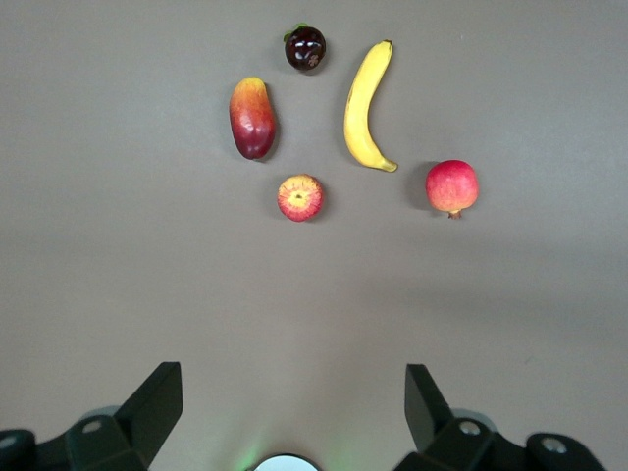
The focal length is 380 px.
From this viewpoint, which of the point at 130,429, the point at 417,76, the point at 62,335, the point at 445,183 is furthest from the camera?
the point at 62,335

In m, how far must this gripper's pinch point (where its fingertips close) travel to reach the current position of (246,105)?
0.482

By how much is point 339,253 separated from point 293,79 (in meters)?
0.289

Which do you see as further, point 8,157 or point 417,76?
point 8,157

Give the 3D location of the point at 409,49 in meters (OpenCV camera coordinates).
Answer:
(0.141, -0.291, 0.577)

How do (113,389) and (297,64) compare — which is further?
(113,389)

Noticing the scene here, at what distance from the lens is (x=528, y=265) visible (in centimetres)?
62.3

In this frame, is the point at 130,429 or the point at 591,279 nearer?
the point at 130,429

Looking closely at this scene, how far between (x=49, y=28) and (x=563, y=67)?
31.85 inches

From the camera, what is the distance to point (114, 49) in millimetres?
610

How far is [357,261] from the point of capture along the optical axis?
0.645 meters

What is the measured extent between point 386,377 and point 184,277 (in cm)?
40.0

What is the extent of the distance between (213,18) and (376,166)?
0.344 m

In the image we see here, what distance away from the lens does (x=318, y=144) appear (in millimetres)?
614

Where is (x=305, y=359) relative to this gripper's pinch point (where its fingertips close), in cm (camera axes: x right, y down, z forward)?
(-1.0, 15.4, 52.1)

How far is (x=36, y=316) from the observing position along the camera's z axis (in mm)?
709

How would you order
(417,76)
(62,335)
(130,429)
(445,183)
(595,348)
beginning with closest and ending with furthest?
1. (130,429)
2. (445,183)
3. (417,76)
4. (595,348)
5. (62,335)

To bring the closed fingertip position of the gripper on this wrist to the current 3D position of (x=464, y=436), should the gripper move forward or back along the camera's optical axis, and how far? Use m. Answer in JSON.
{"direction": "back", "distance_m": 0.063}

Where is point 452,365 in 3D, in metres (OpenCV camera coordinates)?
(0.238, 0.221, 0.665)

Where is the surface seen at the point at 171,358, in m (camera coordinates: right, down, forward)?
(-0.271, 0.221, 0.704)

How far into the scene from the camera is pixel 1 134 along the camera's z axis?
2.133ft

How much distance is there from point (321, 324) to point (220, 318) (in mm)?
182

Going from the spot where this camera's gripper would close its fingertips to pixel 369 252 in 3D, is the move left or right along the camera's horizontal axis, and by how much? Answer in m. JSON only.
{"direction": "right", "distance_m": 0.098}

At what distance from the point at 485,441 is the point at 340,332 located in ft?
1.910

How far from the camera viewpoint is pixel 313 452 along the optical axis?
2.360ft

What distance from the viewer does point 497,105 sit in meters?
0.582

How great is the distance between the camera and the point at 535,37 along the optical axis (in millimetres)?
561
